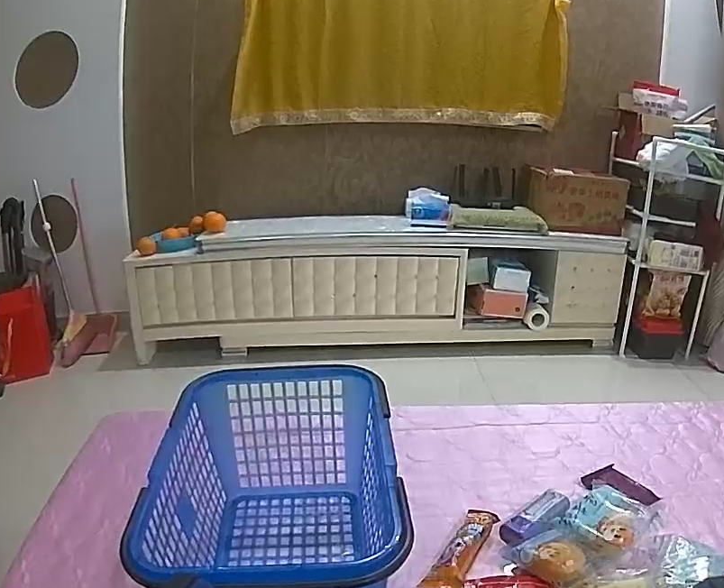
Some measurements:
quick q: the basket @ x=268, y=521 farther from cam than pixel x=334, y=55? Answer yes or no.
No
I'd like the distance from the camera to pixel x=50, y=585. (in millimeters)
390 mm
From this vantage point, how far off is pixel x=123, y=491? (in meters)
0.524 m
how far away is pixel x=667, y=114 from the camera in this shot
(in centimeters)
178.7 cm
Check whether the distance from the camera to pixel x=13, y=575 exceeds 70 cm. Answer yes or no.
No
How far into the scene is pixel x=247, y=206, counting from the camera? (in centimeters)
205.3 cm
